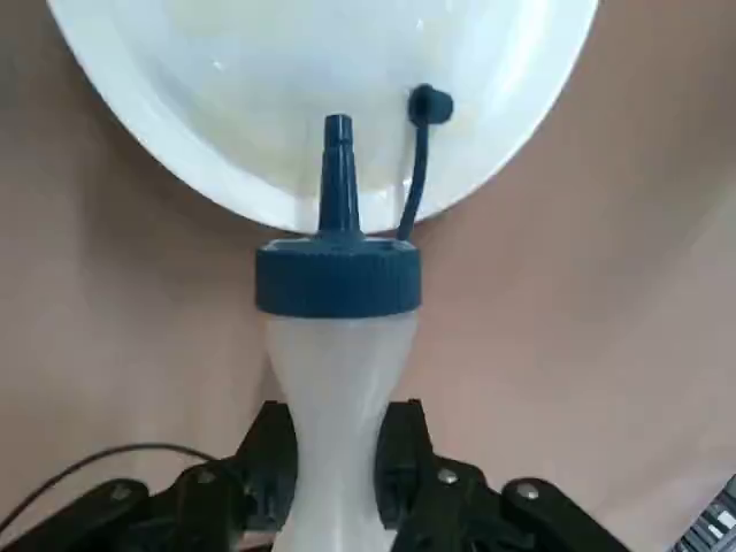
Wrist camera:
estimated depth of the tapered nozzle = 12.7 cm.
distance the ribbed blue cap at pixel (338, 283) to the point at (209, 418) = 16.3 cm.
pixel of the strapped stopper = (429, 106)
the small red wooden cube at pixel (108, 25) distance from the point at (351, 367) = Not visible.
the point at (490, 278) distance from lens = 25.6 cm.
